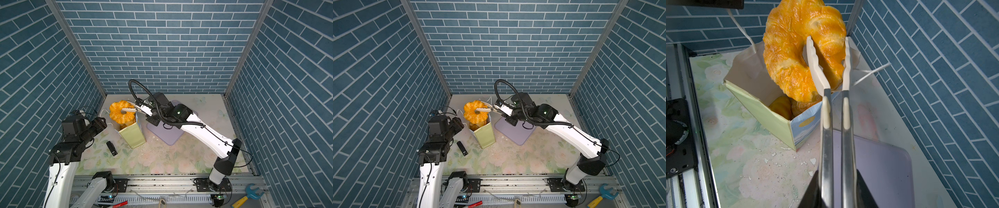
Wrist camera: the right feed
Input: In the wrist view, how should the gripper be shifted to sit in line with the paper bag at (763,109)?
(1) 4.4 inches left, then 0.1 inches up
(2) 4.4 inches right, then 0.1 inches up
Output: 1
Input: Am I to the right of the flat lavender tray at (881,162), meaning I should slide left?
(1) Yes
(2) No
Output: 2
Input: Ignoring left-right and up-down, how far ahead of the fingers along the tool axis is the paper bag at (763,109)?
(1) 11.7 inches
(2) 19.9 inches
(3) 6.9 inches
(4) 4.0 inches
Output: 4
